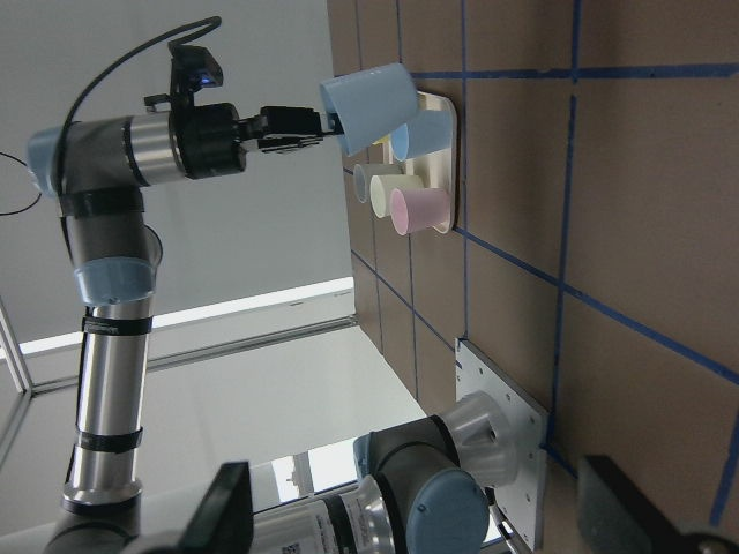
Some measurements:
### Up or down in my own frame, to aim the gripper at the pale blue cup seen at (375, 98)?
up

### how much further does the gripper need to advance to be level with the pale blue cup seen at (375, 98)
39.4cm

